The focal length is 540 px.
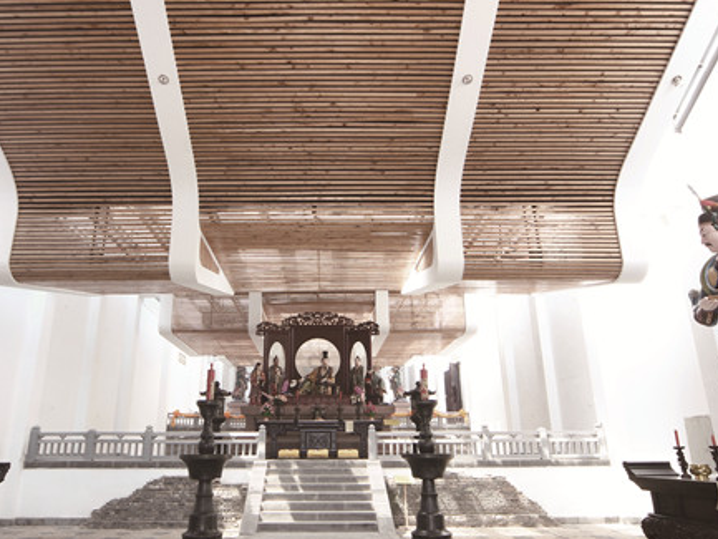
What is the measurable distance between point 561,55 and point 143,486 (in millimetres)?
9119

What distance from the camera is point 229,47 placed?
519 centimetres

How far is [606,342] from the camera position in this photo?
421 inches

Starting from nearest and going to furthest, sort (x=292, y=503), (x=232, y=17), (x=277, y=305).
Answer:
(x=232, y=17), (x=292, y=503), (x=277, y=305)

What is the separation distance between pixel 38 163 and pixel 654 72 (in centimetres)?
681

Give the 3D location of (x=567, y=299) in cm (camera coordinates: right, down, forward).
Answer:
(467, 66, 1258)

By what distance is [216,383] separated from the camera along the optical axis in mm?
6911

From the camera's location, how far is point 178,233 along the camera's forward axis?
6.21 metres

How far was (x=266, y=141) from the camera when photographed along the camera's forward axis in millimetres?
5973

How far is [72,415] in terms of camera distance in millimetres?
10720

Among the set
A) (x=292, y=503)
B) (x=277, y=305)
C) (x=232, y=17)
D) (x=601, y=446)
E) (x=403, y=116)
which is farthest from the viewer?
(x=277, y=305)

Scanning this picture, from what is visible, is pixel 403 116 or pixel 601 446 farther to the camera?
pixel 601 446

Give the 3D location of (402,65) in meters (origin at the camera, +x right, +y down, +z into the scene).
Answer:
(0.43, -2.09, 5.51)

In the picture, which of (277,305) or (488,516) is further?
(277,305)

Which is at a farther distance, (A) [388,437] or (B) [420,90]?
(A) [388,437]

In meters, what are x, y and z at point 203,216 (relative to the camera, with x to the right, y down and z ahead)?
(-2.00, -0.68, 6.69)

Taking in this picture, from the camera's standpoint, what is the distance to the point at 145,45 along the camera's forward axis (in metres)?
5.02

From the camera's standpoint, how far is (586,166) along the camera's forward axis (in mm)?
6446

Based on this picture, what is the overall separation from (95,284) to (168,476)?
15.0 ft

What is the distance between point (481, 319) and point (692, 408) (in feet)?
28.5

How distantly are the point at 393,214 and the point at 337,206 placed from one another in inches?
28.5

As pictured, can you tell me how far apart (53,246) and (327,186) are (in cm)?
341

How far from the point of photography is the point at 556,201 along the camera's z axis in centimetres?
658
